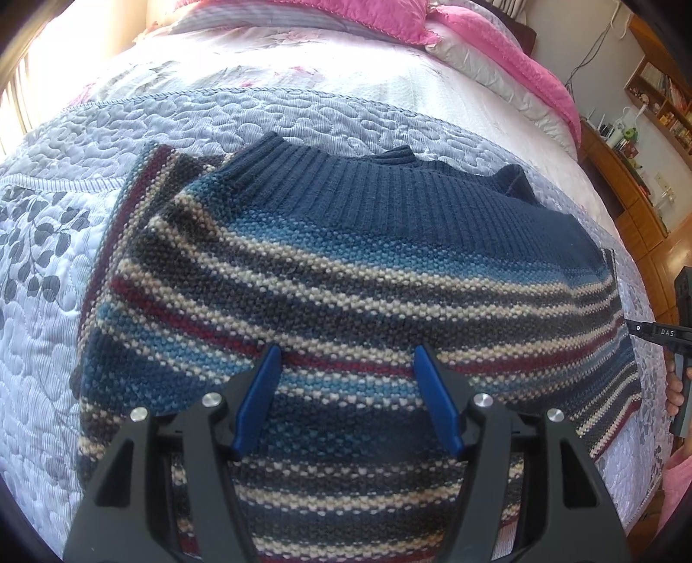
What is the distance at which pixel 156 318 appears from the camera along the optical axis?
0.327 feet

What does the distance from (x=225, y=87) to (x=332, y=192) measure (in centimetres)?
23.6

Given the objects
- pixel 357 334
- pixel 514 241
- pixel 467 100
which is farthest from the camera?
pixel 467 100

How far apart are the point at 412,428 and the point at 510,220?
17.1 centimetres

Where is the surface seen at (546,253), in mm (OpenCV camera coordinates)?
(160, -26, 170)

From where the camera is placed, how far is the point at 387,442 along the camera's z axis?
0.338 ft

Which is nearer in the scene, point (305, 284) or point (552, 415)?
point (552, 415)

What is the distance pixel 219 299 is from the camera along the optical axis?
11.7cm

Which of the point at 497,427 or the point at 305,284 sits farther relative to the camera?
the point at 305,284

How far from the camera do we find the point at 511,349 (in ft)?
0.400

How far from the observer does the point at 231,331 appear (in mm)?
112

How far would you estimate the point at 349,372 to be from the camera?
114 mm

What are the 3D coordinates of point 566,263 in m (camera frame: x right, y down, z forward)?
(0.199, -0.019, 0.181)

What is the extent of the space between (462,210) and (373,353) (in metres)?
0.120

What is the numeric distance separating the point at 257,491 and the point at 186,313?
8.7 centimetres

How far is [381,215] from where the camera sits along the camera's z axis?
0.156m

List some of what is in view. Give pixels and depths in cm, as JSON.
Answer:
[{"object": "knitted sweater", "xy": [346, 269], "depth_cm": 13.6}]

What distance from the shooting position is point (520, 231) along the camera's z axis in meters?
0.175
